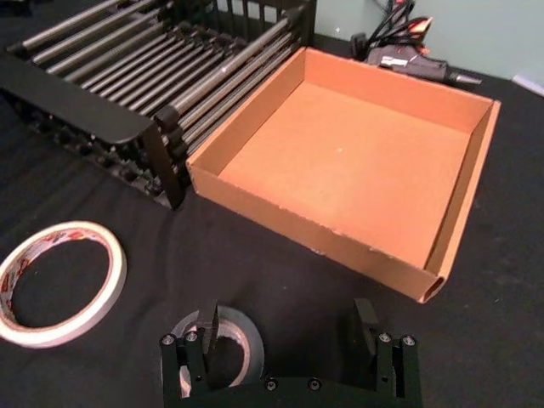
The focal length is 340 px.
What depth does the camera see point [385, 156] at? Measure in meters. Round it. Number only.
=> 0.31
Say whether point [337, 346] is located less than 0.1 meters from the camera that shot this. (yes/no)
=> no
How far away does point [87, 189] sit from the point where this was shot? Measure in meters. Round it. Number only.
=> 0.30
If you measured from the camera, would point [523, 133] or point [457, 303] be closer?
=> point [457, 303]
